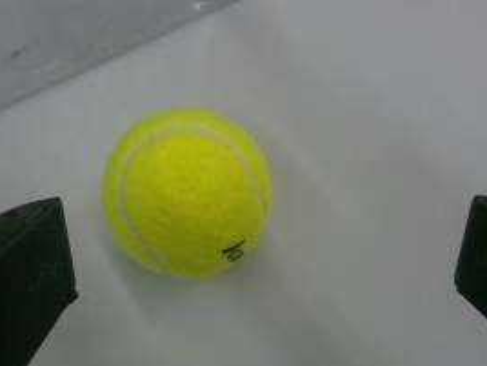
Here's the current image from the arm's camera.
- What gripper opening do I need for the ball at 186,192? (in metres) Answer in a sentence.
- The real width of the ball at 186,192 is roughly 0.06 m.
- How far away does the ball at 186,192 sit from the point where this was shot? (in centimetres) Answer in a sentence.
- The distance between the lens and the ball at 186,192 is 13 cm.
